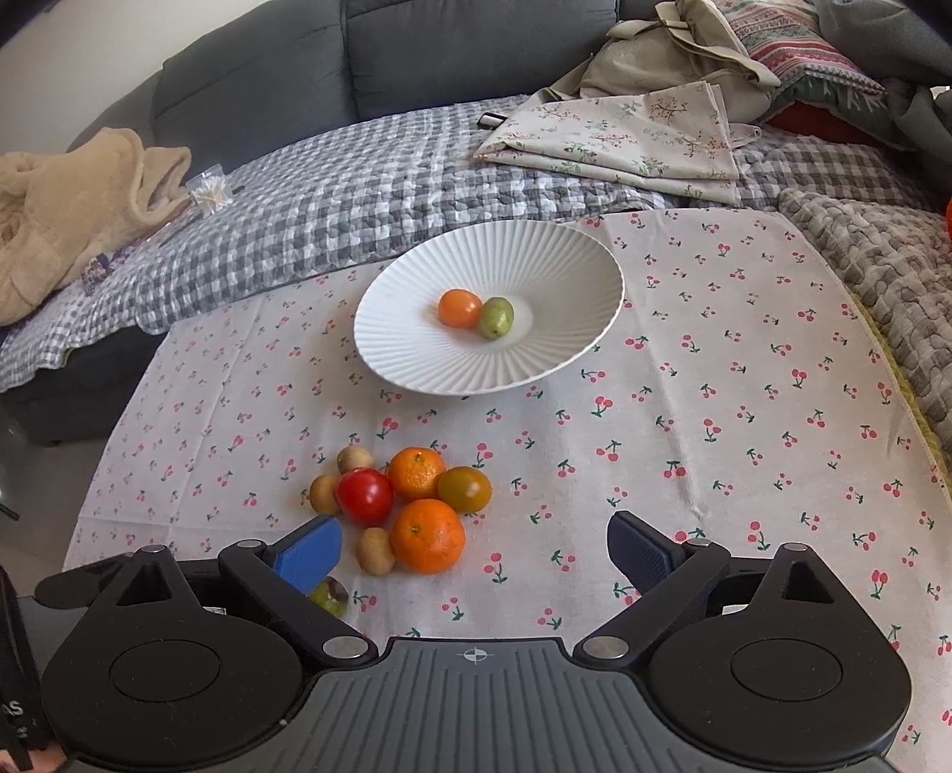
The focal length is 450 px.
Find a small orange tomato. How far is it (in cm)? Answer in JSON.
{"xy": [461, 307], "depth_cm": 35.6}
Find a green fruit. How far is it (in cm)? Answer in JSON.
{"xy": [497, 312], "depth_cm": 34.1}
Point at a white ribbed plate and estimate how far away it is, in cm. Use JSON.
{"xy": [563, 285], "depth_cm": 35.5}
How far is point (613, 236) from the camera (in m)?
0.396
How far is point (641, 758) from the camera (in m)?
0.036
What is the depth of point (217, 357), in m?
0.451
